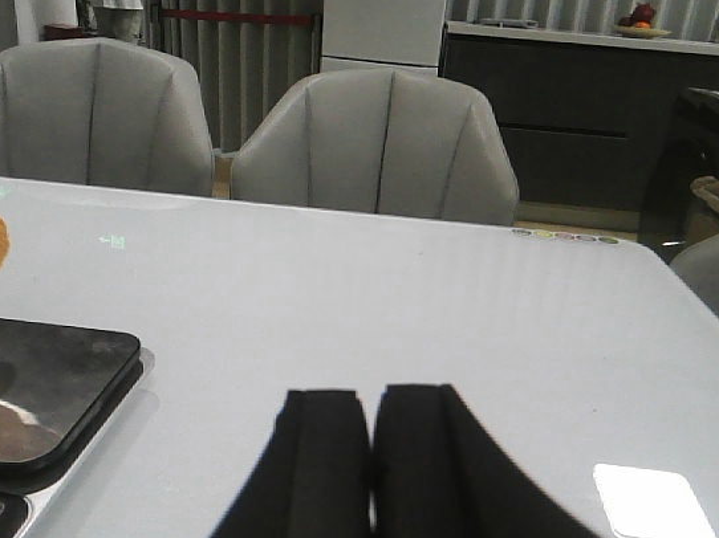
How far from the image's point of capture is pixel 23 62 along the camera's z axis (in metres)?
1.132

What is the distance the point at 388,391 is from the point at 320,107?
106.8cm

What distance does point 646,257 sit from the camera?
80.3cm

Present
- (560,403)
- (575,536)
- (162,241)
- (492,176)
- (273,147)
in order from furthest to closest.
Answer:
(273,147) → (492,176) → (162,241) → (560,403) → (575,536)

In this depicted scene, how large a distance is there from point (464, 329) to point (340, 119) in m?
0.651

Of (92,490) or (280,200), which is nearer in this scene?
(92,490)

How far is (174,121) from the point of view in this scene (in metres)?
1.100

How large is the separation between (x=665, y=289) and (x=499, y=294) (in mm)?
192

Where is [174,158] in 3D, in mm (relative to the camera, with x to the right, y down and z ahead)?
(-310, -185, 1091)

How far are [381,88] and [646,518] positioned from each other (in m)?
0.910

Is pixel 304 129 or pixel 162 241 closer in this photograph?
pixel 162 241

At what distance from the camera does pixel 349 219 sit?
860 millimetres

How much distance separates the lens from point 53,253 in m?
0.679

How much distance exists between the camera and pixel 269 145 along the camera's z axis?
3.593 feet

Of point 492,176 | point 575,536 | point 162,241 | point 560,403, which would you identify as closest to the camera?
point 575,536

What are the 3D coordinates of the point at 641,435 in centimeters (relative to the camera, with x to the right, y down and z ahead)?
(19.7, 11.6, 46.3)

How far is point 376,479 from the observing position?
0.313 ft

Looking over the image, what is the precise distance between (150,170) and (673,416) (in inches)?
36.19

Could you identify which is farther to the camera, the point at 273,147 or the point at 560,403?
the point at 273,147

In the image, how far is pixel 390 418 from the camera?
0.110 meters

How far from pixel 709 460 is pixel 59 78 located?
3.733ft

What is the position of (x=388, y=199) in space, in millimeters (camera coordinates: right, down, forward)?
(51, -124, 1160)

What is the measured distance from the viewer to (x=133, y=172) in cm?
115.5
